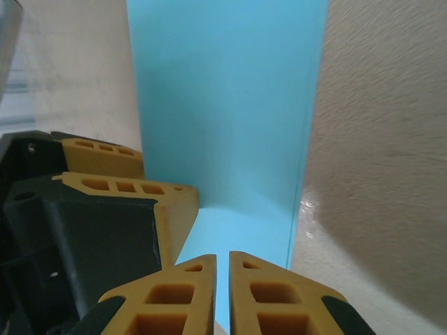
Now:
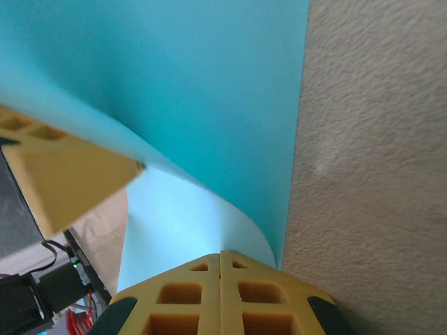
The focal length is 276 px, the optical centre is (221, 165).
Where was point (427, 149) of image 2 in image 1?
[384, 112]
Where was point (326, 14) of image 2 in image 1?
[331, 44]
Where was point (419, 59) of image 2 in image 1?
[377, 66]
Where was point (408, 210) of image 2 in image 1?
[377, 150]
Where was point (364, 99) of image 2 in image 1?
[352, 88]
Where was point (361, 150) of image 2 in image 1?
[350, 118]
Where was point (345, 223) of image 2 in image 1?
[342, 168]
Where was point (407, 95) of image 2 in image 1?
[373, 84]
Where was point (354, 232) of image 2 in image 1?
[347, 173]
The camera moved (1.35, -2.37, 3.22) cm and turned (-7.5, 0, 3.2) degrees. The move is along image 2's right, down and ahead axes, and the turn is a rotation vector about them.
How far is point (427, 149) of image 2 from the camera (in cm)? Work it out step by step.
Same point in image 1: (384, 112)
Lens distortion: small
Corrected for the turn = (384, 112) rotated by (7.5, 0, -3.2) degrees = (386, 64)
Shift in y = 64 - 149 = -85 px
Pixels from centre = 64 - 165 = -101 px
Depth = (focal length * move down - pixels from centre * move ahead) / shift = (276 * (-2.37) - (-101) * 3.22) / (-85) = (-654.12 - (-325.22)) / (-85) = -328.9 / (-85) = 3.9 cm
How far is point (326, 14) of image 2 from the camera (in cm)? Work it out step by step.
Same point in image 1: (331, 44)
Lens distortion: small
Corrected for the turn = (331, 44) rotated by (7.5, 0, -3.2) degrees = (330, -9)
Shift in y = -9 - 14 = -23 px
Pixels from centre = -9 - 165 = -174 px
Depth = (focal length * move down - pixels from centre * move ahead) / shift = (276 * (-2.37) - (-174) * 3.22) / (-23) = (-654.12 - (-560.28)) / (-23) = -93.84 / (-23) = 4.1 cm
